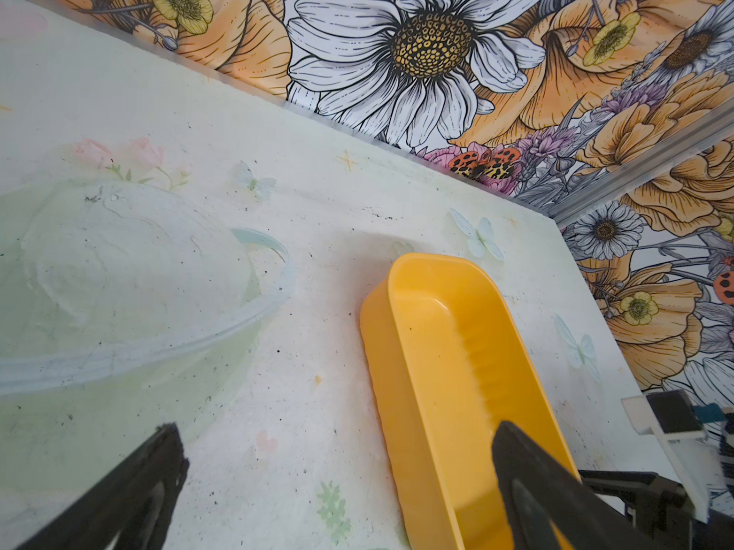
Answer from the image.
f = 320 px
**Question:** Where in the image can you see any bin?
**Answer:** x=432, y=372

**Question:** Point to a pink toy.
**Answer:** No pink toy in view, so I can't say.

